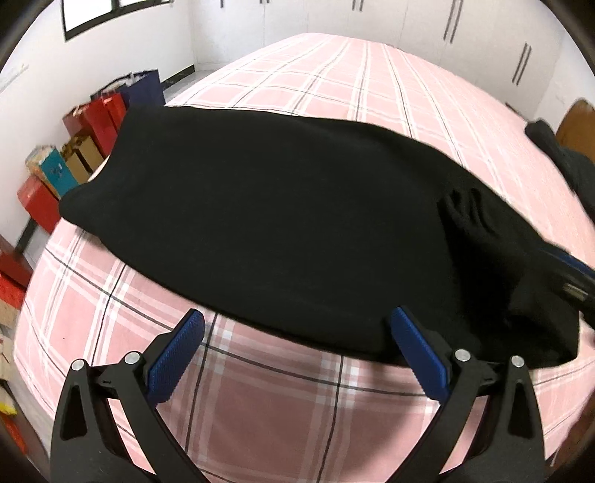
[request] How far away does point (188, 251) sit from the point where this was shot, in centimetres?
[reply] 14.0 cm
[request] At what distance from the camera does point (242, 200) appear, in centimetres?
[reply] 16.4 cm
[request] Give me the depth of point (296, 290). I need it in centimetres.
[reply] 13.4 cm
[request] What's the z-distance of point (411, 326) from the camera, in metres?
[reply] 0.094 m
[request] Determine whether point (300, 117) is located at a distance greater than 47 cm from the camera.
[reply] No
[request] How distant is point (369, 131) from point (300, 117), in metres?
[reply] 0.072 m
